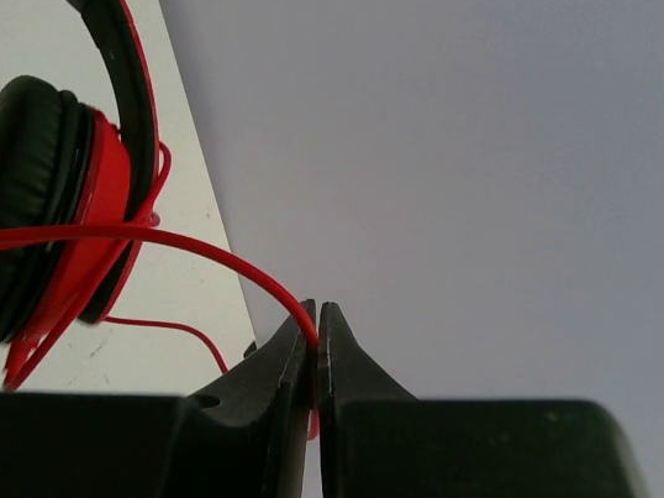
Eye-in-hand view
the red headphones depth estimate ... 146 millimetres
depth reading for the point at (538, 325) ... 545 millimetres
